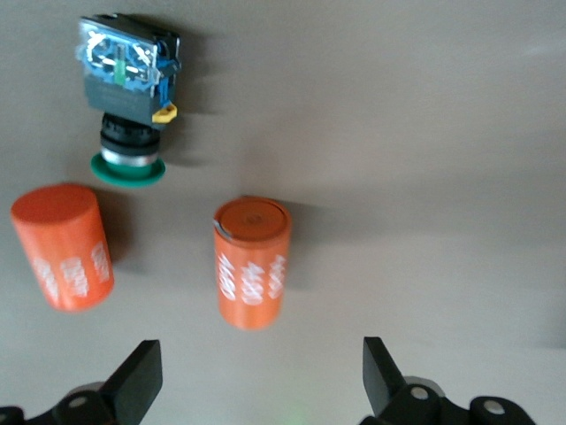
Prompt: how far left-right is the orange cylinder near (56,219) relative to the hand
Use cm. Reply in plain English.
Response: Centering the tool tip on the orange cylinder near (56,219) calls for a sideways translation of 13 centimeters left.

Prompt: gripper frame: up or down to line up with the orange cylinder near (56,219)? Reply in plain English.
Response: For pointing at the orange cylinder near (56,219), the required vertical shift in gripper coordinates is up.

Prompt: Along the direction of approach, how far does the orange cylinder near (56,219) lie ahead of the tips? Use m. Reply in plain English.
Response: In the pointing direction, the distance still to close between the jaws and the orange cylinder near (56,219) is 0.04 meters.

